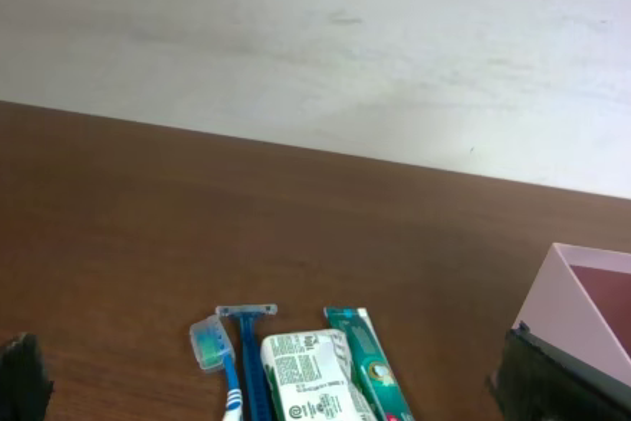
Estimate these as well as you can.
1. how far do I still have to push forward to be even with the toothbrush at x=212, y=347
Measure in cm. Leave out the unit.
16.4
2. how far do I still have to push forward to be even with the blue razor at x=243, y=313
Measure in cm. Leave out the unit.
20.0
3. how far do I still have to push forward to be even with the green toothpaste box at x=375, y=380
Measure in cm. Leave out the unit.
14.0
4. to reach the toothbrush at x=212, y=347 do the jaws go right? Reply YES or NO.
NO
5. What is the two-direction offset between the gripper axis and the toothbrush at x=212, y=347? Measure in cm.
left by 4.1, then down by 15.8
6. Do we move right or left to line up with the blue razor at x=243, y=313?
left
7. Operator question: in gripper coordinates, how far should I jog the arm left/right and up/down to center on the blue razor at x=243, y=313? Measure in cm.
left by 2.2, then down by 16.0
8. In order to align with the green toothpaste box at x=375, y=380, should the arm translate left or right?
right
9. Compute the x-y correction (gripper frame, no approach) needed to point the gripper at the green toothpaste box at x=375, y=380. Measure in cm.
right by 6.4, then down by 16.2
